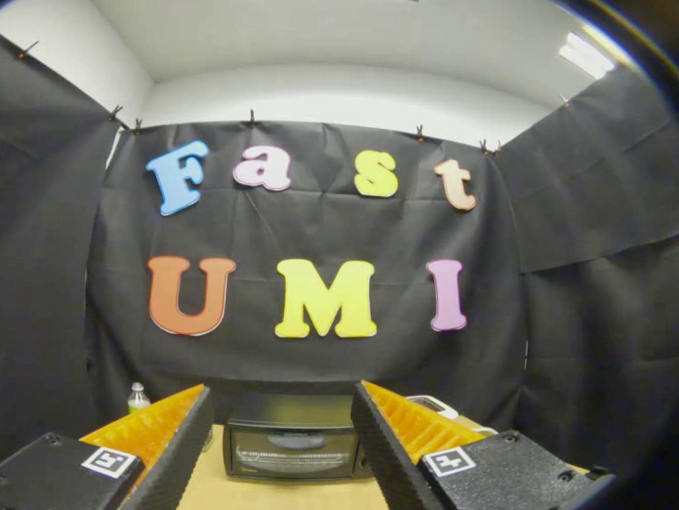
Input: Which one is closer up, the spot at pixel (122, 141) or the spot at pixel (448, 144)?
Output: the spot at pixel (122, 141)
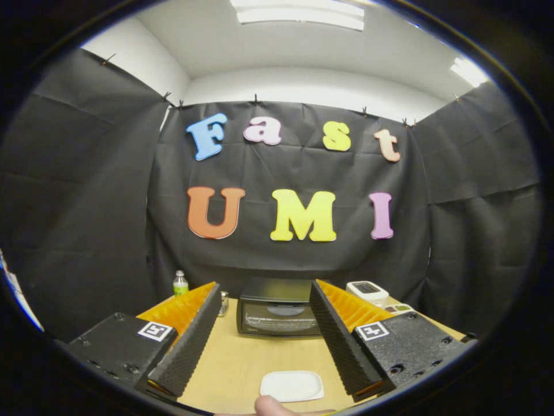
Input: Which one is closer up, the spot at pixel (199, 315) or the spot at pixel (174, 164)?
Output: the spot at pixel (199, 315)
